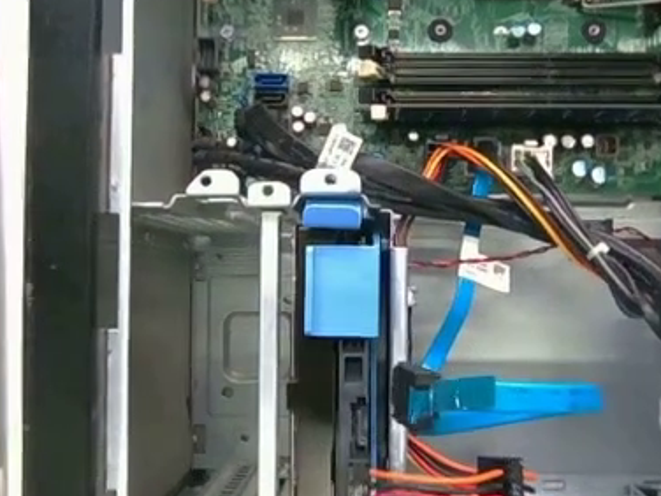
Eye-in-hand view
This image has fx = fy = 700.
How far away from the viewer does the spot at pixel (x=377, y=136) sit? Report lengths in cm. 34.2 cm
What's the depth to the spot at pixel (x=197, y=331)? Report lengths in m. 0.360 m
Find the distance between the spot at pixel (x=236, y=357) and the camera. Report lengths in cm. 35.8 cm
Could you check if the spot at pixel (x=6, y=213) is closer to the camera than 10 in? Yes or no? no
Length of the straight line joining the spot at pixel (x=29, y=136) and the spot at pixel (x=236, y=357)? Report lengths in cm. 19.1 cm
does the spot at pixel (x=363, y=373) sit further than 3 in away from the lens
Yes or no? yes
